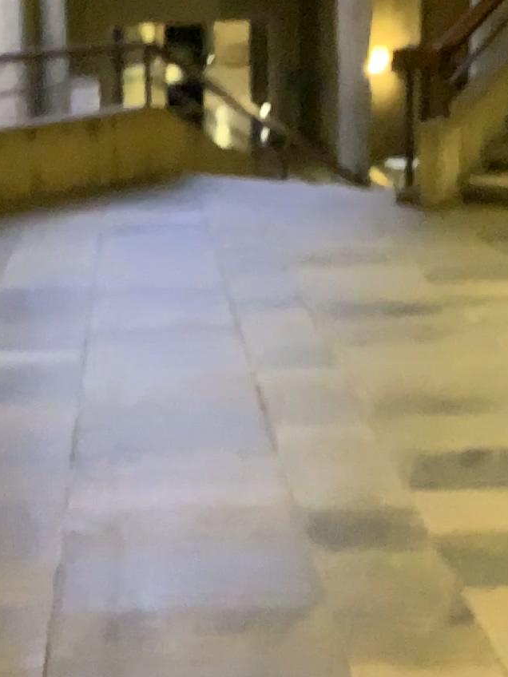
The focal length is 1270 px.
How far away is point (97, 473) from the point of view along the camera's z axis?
3645 millimetres

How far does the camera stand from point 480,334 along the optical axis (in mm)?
5001

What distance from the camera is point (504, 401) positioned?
425 centimetres

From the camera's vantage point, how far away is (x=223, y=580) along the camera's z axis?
300 centimetres

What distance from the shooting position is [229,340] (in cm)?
491

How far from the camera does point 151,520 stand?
10.9ft

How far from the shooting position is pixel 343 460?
3.74 m
